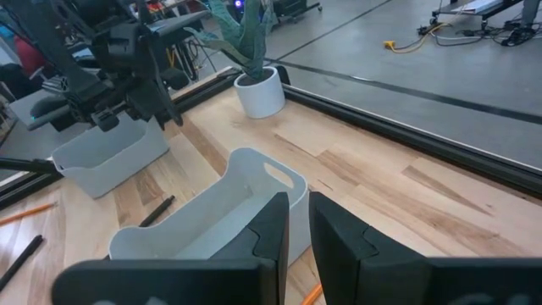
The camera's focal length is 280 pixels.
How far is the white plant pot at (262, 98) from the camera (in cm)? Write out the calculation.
Real size ≈ 9.0 cm
Edges: (240, 100), (281, 87)
Size in pixels = √((281 − 240)² + (100 − 87)²) = 43 px
Depth = focal length × real size ÷ size in pixels = 280 × 9.0 ÷ 43 = 58.6 cm
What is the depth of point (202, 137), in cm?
59.5
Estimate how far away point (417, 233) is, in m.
0.292
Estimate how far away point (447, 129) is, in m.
1.726
